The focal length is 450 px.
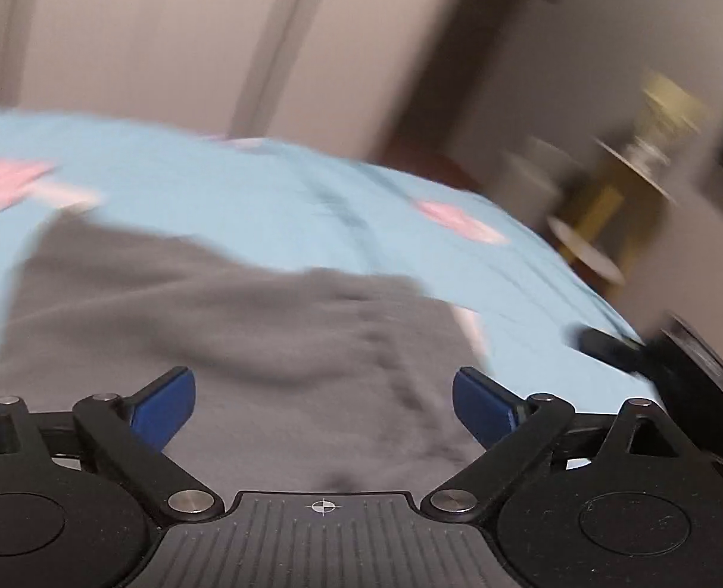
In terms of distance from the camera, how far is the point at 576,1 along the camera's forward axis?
1.758m

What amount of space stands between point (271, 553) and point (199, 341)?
0.206 metres

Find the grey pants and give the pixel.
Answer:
[226,348]

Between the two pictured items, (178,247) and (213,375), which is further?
(178,247)

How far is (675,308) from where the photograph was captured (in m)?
1.511

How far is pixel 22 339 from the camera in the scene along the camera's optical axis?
226 millimetres

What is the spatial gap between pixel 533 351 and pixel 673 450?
428 mm

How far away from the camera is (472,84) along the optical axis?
2.414m

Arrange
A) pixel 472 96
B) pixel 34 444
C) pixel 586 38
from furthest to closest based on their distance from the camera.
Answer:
pixel 472 96 → pixel 586 38 → pixel 34 444

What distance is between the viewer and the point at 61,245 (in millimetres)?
286

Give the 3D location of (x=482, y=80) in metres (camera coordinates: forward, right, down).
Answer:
(2.347, 0.737, -1.243)

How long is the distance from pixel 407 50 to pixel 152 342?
1.409 meters

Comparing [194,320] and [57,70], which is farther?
[57,70]

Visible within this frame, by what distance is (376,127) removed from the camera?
150.1cm

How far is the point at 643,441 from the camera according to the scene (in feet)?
0.266

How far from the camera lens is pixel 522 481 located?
71 mm

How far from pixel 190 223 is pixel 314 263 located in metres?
0.127

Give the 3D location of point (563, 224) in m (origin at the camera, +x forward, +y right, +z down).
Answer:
(1.731, 0.861, -0.277)
